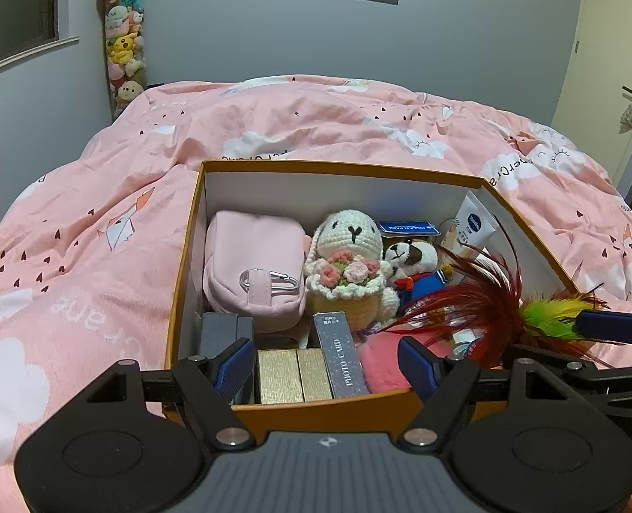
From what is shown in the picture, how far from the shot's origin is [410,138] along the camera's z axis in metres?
0.710

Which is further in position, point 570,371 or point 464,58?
point 464,58

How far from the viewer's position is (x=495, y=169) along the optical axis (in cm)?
55.8

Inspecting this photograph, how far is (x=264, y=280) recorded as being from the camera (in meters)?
0.227

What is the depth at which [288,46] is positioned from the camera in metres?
1.672

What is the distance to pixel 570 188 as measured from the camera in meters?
0.524

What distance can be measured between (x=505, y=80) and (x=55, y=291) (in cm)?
260.1

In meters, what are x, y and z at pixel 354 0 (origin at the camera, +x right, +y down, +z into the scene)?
(0.219, -1.572, 1.478)

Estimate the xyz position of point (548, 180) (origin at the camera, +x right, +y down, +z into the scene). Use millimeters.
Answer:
(436, -148, 473)

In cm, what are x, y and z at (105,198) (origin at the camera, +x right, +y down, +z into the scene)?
(-33.6, -9.5, 42.4)

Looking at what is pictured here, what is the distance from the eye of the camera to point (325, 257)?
0.927 ft

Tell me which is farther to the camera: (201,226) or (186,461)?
(201,226)

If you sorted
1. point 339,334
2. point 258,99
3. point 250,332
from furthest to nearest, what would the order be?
1. point 258,99
2. point 339,334
3. point 250,332

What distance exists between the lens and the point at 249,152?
55.1 centimetres

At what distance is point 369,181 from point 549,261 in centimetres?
18.6

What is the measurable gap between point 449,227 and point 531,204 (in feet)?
0.887

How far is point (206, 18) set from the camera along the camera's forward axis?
4.860ft

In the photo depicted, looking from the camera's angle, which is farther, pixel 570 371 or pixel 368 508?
pixel 570 371

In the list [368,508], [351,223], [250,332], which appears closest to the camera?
[368,508]

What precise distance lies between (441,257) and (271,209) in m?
0.174

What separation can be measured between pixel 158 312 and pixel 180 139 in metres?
0.388

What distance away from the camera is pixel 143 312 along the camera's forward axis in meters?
0.214

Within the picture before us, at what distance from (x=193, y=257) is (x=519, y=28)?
2.569m
